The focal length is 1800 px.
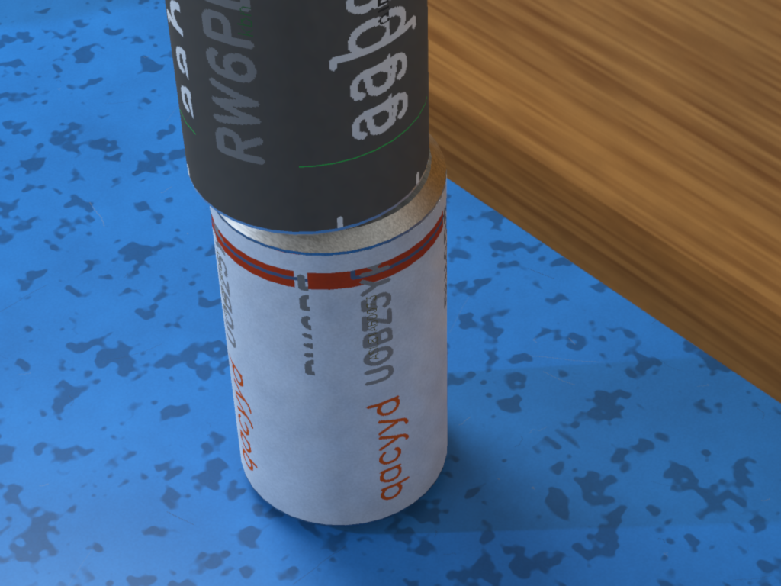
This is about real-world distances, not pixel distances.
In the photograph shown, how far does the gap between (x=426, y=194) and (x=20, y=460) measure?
0.179 metres

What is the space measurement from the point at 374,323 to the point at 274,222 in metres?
0.048

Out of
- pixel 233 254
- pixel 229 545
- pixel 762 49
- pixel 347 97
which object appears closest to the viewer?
pixel 347 97

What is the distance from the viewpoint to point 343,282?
481mm

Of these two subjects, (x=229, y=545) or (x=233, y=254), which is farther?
(x=229, y=545)

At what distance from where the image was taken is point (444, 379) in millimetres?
543

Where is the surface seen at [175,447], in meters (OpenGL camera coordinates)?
(-0.069, -0.050, -0.583)

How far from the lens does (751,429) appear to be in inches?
22.92

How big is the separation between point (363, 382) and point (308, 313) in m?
0.032

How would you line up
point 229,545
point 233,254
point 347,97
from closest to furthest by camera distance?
point 347,97 → point 233,254 → point 229,545

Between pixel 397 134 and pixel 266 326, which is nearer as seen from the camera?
pixel 397 134

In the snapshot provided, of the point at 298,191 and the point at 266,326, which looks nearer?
the point at 298,191

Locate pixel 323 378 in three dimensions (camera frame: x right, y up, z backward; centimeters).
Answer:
(-1.9, -2.4, -50.7)

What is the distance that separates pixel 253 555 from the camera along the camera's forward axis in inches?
21.67

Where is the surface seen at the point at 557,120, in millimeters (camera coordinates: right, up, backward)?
(65, 67, -703)

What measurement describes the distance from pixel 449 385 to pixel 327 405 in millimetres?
93

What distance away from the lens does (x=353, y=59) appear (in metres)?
0.432

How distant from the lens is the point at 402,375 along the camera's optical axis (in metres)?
0.515

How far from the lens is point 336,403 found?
1.685 feet

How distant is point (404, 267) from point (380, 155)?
0.042m

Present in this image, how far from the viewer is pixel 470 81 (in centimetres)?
73.4

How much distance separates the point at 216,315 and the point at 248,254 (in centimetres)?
14.6

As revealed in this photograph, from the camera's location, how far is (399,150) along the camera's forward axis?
0.462 meters
